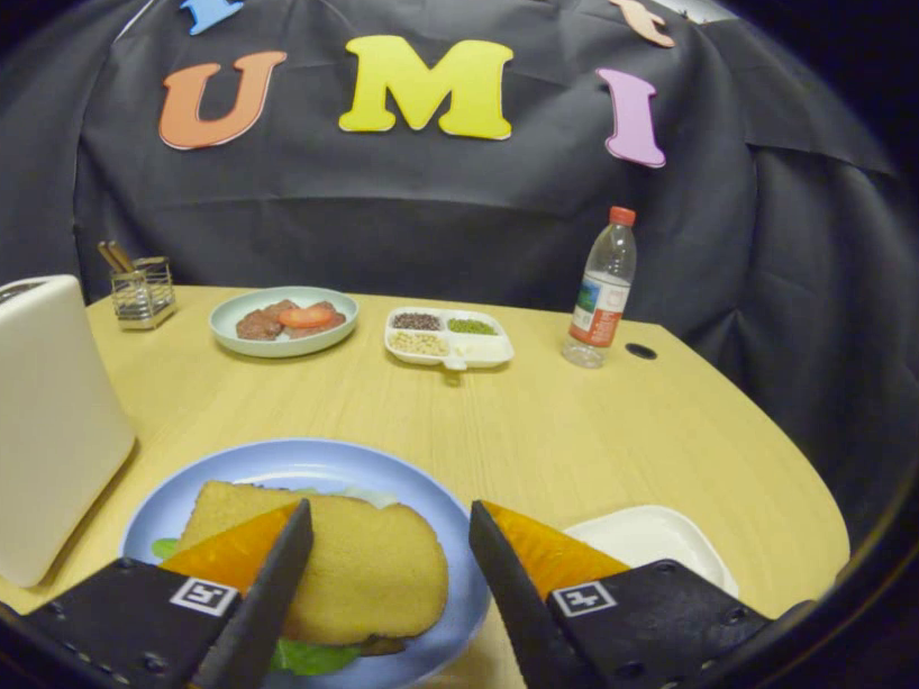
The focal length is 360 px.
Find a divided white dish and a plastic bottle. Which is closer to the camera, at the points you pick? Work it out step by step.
Divided white dish: at (487, 353), depth: about 42.6 cm
Plastic bottle: at (602, 286), depth: about 38.6 cm
Compare the depths: 38.6 < 42.6
Closer: plastic bottle
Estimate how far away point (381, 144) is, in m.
0.61
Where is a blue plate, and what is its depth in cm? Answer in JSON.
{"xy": [307, 467], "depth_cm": 22.5}
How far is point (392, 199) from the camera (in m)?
0.66
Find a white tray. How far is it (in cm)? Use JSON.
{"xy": [656, 533], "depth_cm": 17.1}
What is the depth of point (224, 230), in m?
0.66
